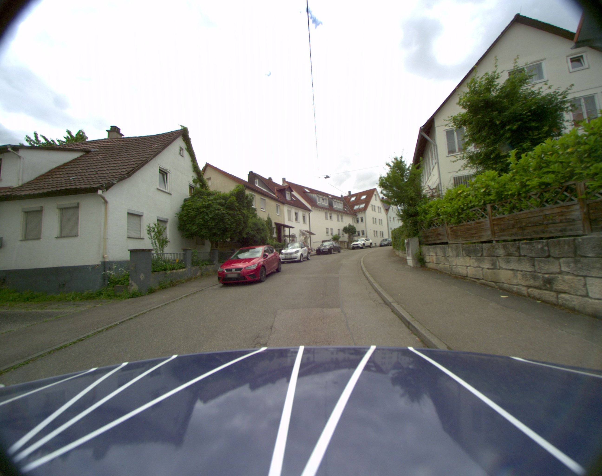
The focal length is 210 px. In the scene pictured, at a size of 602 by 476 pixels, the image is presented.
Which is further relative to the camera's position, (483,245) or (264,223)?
(264,223)

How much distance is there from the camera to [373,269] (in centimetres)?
952

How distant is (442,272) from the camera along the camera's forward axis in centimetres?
667

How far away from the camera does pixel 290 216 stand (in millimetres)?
25630

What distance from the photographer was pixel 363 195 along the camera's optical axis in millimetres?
47180

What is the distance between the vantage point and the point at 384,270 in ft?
29.2

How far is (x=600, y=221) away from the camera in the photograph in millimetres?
3107

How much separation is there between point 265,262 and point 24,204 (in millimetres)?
9402

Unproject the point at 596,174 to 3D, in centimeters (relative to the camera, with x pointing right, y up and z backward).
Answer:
(436, 97, -313)

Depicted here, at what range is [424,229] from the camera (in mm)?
8130

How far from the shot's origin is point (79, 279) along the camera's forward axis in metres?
7.44

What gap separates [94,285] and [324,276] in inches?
333

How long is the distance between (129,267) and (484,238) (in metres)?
10.7

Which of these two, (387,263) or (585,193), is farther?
(387,263)

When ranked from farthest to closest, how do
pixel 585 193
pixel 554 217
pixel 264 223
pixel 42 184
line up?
pixel 264 223 > pixel 42 184 > pixel 554 217 > pixel 585 193

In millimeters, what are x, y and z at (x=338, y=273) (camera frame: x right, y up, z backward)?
(1692, -1555, -9961)

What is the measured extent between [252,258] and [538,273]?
30.4ft

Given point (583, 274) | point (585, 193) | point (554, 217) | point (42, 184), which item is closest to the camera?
point (583, 274)

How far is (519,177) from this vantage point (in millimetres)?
4325

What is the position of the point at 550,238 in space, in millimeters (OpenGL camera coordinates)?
(4422, 35, -3770)

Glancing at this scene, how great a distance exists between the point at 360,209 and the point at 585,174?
41.3 m

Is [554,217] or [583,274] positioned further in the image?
[554,217]

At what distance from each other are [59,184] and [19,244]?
8.60ft
